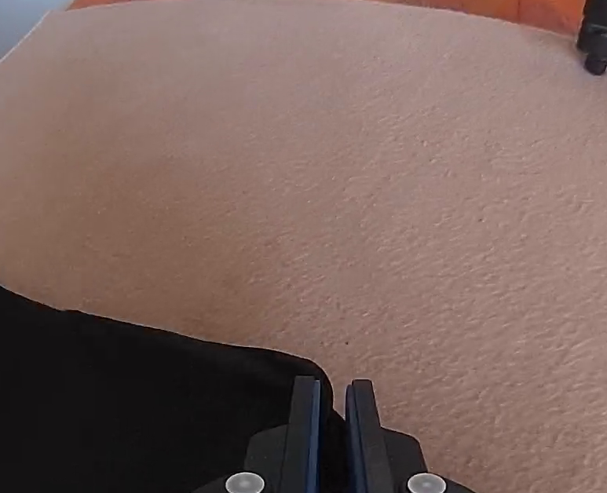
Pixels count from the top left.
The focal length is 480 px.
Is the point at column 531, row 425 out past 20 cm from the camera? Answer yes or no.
No
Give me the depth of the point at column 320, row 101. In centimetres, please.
Around 23 cm
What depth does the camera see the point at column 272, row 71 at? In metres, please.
Around 0.26 m
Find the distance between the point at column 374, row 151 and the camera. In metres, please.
Around 0.21 m
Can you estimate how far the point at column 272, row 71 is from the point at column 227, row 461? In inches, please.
Around 8 in
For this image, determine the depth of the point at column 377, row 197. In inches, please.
Around 8 in
